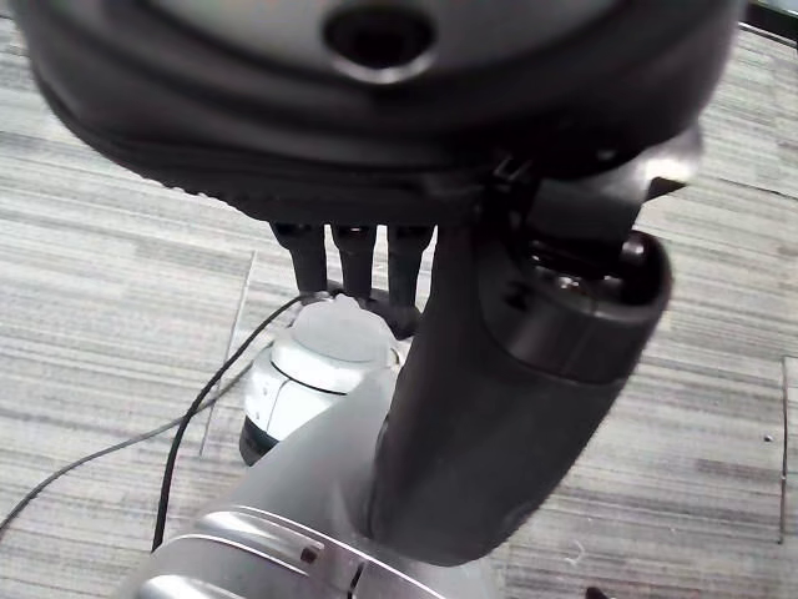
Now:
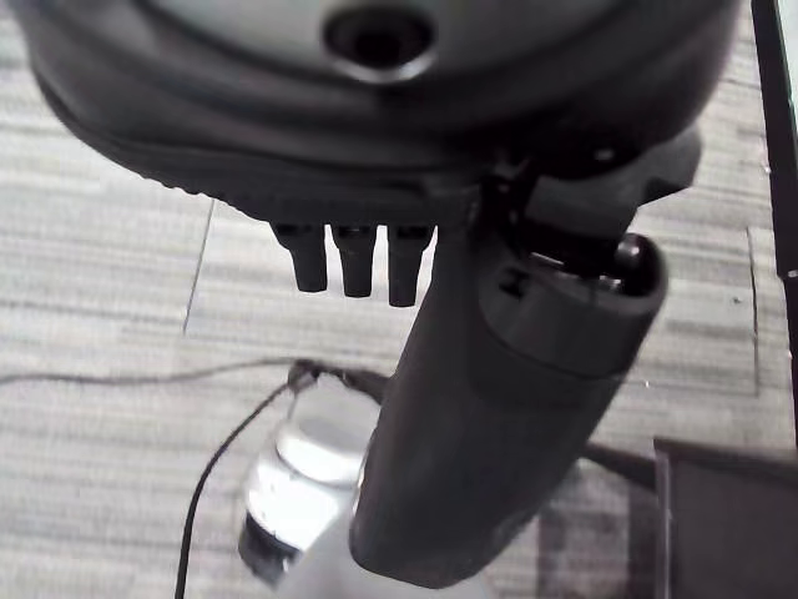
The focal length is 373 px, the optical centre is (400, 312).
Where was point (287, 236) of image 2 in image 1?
on the gripper
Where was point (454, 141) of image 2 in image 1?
on the gripper
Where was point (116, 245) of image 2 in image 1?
[81, 377]
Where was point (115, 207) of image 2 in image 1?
[78, 336]
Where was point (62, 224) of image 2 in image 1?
[26, 354]
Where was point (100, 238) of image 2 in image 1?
[65, 370]
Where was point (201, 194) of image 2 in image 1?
on the gripper
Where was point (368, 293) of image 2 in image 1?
on the gripper
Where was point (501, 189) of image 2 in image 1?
on the gripper
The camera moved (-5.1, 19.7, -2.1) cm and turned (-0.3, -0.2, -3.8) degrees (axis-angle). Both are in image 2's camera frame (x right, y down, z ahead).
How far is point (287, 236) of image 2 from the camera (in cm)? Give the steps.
In image 1: it moves with the camera, so can't triangulate
Depth by eye: about 6.6 cm
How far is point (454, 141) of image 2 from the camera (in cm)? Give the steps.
In image 1: it moves with the camera, so can't triangulate
Depth by eye: about 5.2 cm
